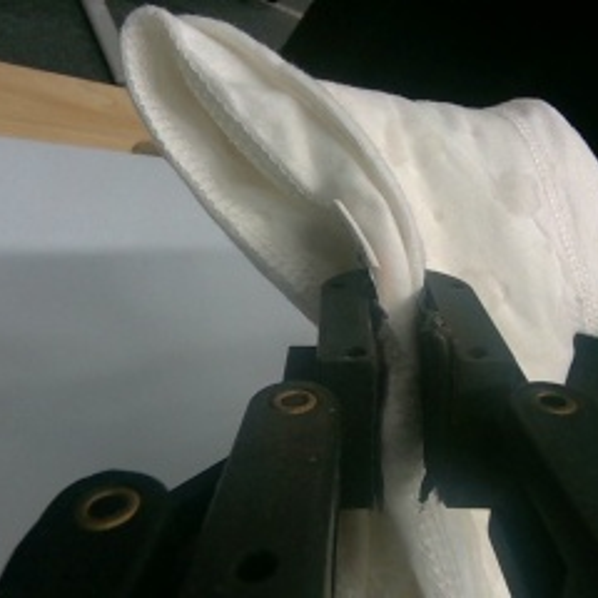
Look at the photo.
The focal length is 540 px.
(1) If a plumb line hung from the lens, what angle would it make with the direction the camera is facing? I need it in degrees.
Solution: 51 degrees
